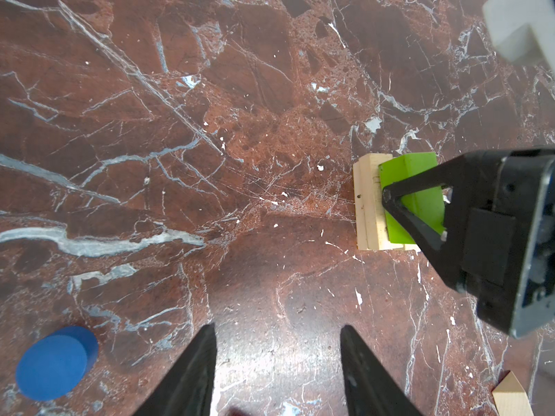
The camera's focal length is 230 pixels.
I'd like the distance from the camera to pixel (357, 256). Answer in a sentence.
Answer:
Pixel (357, 256) is at a depth of 21.2 cm.
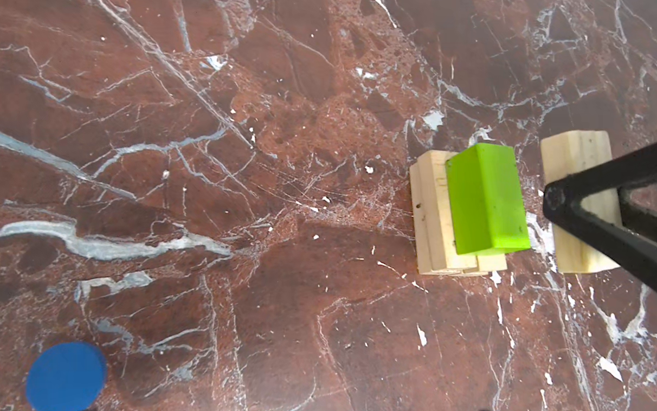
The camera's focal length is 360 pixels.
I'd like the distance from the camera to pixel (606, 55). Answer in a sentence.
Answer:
Pixel (606, 55) is at a depth of 44.5 cm.
